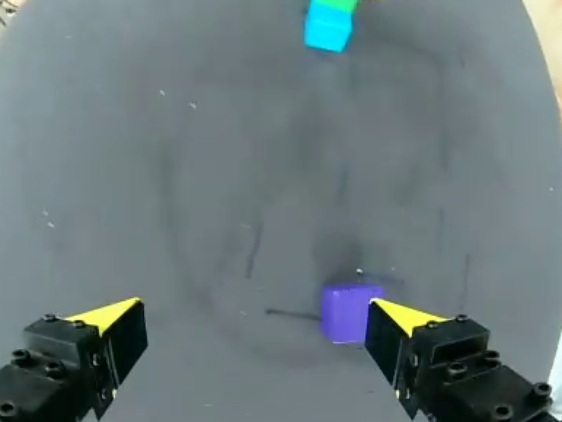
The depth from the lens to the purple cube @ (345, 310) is 6.2 inches.
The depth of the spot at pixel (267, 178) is 7.7 inches.
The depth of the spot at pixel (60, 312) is 6.4 inches.
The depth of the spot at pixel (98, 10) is 8.2 inches.
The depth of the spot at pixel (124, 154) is 7.4 inches.
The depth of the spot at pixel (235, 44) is 8.3 inches.
